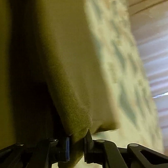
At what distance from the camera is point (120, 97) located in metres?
0.51

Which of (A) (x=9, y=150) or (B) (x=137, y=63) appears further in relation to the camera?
(B) (x=137, y=63)

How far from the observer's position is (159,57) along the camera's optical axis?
178.0 centimetres

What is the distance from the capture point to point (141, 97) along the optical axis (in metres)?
0.88

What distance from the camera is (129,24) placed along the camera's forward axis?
4.523ft

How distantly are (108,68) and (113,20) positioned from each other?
55.4 cm

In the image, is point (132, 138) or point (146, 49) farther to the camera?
point (146, 49)

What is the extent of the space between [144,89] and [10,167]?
43.55 inches

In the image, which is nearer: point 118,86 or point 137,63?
point 118,86

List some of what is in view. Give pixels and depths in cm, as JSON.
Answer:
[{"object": "patterned sheet", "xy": [120, 52], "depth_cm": 76.6}]

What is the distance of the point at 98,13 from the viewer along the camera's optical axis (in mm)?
670

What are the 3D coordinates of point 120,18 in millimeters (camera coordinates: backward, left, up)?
(-1101, -281, 519)

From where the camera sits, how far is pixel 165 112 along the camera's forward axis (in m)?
1.73

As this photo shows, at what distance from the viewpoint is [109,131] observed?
352mm

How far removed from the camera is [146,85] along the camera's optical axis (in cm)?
115.5

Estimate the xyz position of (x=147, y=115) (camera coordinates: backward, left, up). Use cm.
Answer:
(-89.0, -39.6, -19.1)

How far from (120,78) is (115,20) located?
558 millimetres

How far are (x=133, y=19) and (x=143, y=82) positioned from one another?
1.30 meters
